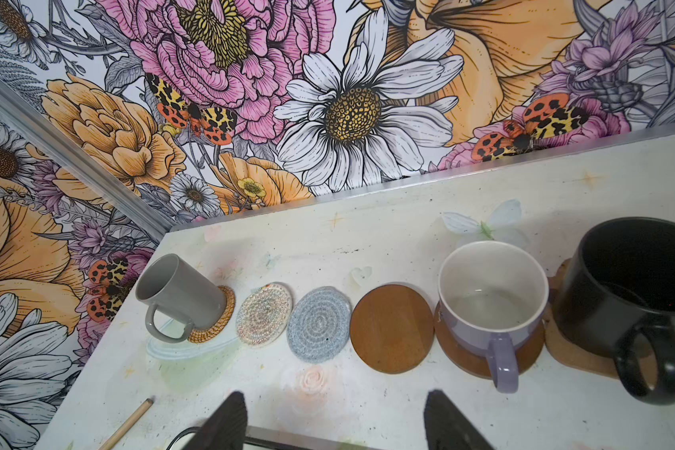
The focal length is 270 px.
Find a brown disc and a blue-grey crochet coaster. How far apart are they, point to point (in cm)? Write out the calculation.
Brown disc: pixel (391, 319), depth ≈ 35.0 cm
Blue-grey crochet coaster: pixel (320, 319), depth ≈ 39.7 cm
Difference across the image ≈ 9.7 cm
Depth difference = 39.7 - 35.0 = 4.7 cm
Straight-line distance = sqrt(difference across the image^2 + depth difference^2) = sqrt(9.7^2 + 4.7^2) = 10.8 cm
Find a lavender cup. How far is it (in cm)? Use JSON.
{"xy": [492, 279], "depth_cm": 29.9}
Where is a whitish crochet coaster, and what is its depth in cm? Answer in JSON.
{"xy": [267, 307], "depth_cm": 45.0}
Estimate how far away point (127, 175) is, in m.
0.661
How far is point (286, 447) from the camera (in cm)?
30.8
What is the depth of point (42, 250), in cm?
56.4
